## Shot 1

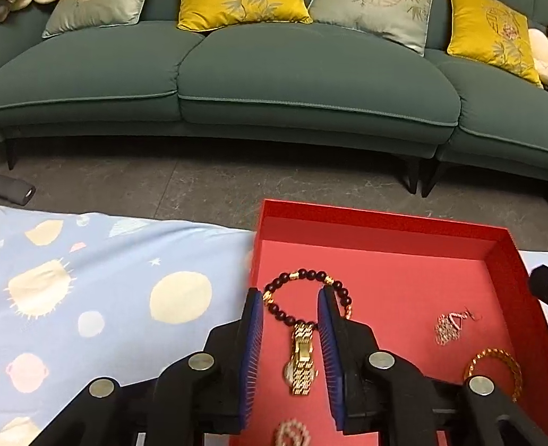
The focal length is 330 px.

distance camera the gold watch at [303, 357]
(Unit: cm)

21.0 centimetres.

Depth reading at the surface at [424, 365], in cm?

21.9 centimetres.

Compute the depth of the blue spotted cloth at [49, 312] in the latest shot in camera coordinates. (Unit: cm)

22.1 centimetres.

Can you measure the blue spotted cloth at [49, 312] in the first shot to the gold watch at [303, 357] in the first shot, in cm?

20.8 centimetres.

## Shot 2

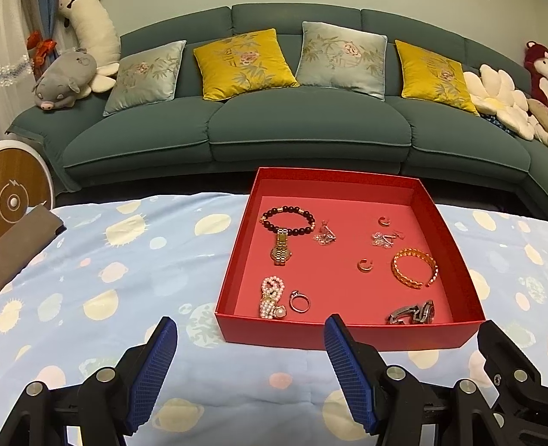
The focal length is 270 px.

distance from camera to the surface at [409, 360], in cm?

19.7 centimetres.

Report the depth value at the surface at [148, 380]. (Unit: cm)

7.1 centimetres.

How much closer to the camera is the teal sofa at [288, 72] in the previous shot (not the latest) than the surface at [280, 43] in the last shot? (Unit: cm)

45.6 centimetres.

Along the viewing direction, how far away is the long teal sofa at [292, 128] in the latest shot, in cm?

82.9 centimetres.

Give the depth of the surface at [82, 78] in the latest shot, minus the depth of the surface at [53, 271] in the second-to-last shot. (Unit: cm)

65.3 centimetres.

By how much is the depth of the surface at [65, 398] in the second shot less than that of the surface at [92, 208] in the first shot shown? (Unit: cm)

79.6 centimetres.

